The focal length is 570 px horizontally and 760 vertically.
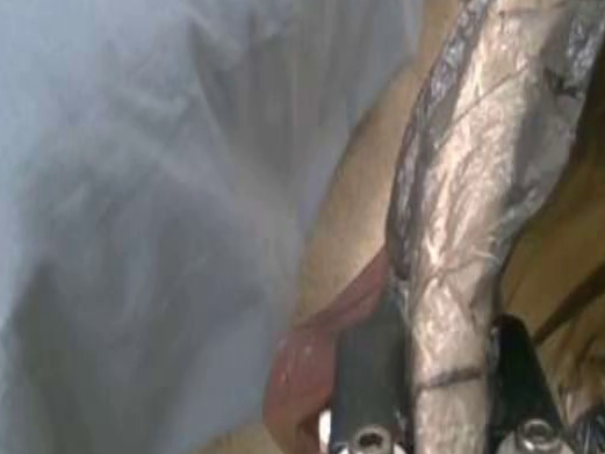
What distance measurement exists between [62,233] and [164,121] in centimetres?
5.1

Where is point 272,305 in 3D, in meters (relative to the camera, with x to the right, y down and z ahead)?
(-0.016, 0.033, 0.310)

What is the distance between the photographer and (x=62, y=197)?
0.751 feet

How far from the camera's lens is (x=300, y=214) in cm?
34.0

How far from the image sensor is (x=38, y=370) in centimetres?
24.6

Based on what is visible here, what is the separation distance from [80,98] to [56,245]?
45mm

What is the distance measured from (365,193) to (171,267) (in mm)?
370

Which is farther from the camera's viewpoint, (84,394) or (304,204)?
(304,204)

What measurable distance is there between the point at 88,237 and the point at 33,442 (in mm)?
71

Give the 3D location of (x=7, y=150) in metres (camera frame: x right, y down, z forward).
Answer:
(-0.107, -0.020, 0.225)

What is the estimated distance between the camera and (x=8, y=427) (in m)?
0.238

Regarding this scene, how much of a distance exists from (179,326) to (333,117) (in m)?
0.149

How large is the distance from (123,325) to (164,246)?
0.115ft

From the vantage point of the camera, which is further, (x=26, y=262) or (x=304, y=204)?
(x=304, y=204)

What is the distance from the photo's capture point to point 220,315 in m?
0.297

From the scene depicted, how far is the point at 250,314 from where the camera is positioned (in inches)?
12.03

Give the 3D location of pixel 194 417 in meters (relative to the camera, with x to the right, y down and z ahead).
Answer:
(-0.061, 0.082, 0.329)

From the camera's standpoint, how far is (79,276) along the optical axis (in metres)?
0.243

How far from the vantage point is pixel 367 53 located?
42.1 cm

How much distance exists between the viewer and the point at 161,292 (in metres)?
0.267
